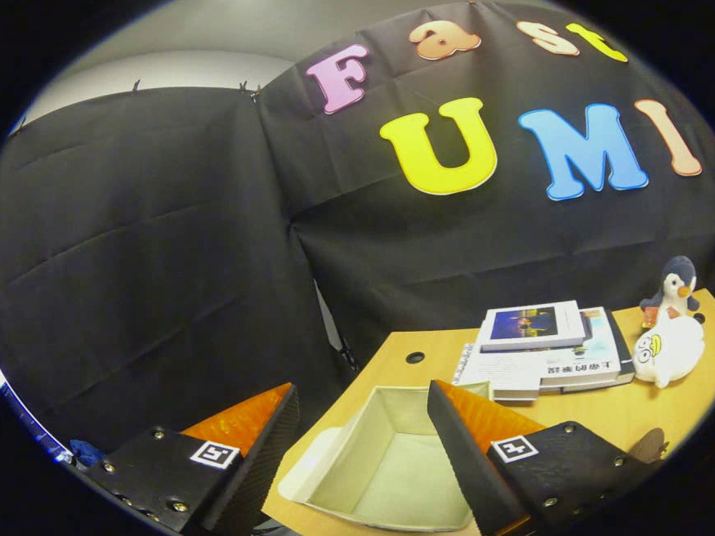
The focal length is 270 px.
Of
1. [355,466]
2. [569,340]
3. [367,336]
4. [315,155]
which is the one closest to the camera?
[355,466]

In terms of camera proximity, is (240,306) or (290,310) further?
(290,310)

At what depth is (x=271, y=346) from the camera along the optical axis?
814 mm

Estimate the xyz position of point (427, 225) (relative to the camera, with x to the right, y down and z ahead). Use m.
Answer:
(0.212, -0.151, 0.787)

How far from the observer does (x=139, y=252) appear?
0.52 meters

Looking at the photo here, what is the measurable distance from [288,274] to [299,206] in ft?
1.02

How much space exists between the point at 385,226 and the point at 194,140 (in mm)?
730

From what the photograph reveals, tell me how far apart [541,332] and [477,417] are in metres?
0.49

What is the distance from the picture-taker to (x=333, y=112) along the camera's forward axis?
807 millimetres

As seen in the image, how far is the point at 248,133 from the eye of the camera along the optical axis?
855mm

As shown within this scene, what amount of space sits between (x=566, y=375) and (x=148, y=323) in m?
0.91

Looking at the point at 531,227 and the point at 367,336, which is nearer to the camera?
the point at 531,227

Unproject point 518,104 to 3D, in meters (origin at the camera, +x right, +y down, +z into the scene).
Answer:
(0.442, -0.537, 0.506)

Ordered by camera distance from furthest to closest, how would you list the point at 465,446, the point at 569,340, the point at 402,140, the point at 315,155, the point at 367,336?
the point at 367,336
the point at 315,155
the point at 402,140
the point at 569,340
the point at 465,446

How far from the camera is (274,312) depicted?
0.86 metres

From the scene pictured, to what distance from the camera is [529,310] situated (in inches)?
21.29

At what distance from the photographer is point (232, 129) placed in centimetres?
79.1

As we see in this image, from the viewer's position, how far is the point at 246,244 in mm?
809

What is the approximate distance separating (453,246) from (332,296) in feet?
1.74

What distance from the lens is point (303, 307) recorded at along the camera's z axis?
96.6 centimetres

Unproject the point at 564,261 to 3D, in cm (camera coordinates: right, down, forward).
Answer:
(58.8, -3.3, 60.0)

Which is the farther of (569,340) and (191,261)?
(191,261)

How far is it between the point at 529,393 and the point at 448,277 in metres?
0.51
